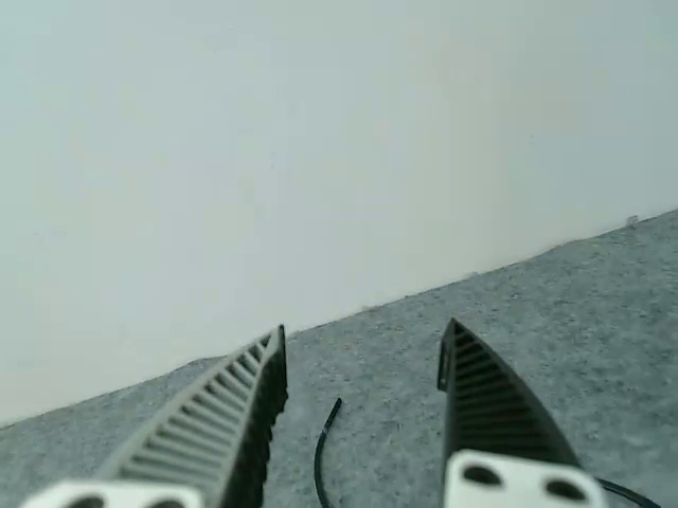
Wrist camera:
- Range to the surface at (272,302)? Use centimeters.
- 49.4 cm
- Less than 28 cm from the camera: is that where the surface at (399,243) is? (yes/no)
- no
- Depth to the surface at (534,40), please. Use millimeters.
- 456 mm
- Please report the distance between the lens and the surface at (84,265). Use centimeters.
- 45.1 cm
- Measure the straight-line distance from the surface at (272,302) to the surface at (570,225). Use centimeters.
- 33.3 cm
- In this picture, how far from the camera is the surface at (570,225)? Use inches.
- 20.6 in
